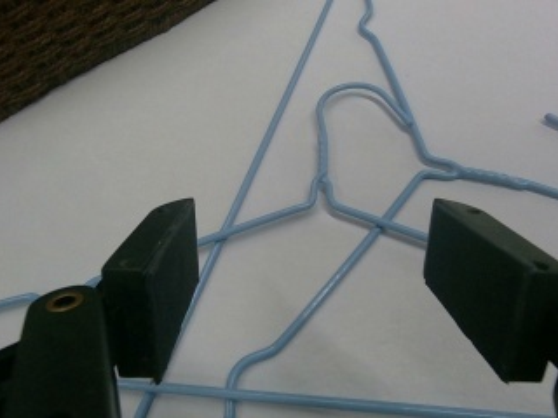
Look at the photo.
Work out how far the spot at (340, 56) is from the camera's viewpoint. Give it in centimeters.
28.9cm.

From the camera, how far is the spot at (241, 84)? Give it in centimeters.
Estimated at 28.8cm.

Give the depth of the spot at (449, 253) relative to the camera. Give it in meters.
Roughly 0.092m.

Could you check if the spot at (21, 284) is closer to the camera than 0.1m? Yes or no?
No

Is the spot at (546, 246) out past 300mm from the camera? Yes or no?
No

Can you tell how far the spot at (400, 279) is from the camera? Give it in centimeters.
Approximately 18.8cm.

